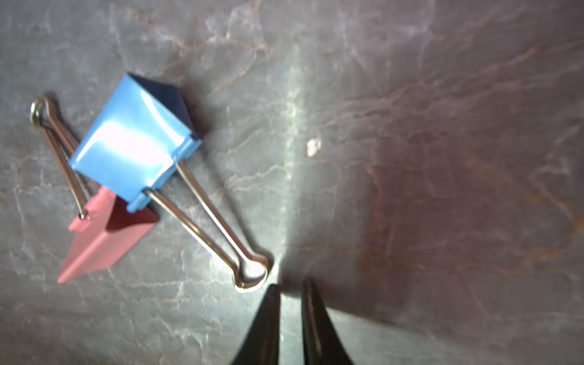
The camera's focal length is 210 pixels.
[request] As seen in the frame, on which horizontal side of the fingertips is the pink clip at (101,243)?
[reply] left
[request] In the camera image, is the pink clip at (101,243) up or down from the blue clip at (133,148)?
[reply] down
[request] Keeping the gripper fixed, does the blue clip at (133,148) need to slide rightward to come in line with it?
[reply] yep
